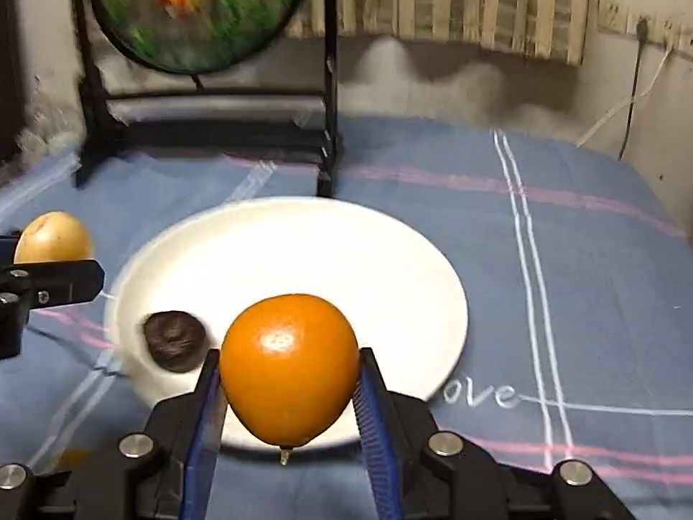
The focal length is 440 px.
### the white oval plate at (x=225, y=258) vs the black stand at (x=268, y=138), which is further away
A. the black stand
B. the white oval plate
A.

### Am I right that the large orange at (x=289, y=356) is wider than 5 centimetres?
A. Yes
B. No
B.

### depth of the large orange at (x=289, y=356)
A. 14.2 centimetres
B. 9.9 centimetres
B.

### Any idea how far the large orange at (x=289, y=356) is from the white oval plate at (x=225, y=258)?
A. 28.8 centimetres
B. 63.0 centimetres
A.

